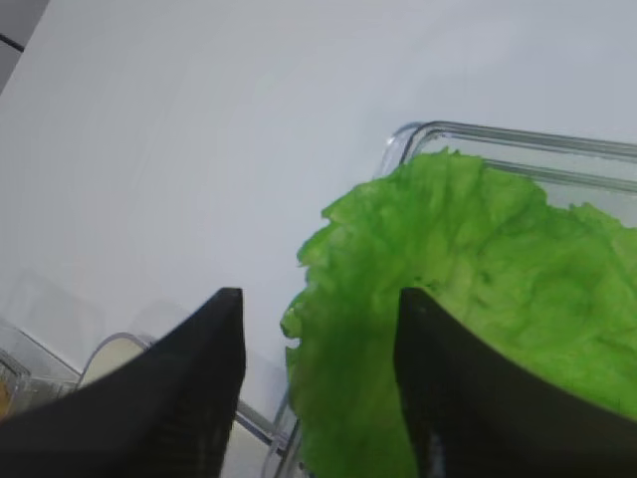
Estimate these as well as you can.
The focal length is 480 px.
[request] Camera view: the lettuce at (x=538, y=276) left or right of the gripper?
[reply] right
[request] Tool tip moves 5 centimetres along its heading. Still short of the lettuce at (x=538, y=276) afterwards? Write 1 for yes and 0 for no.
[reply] 0
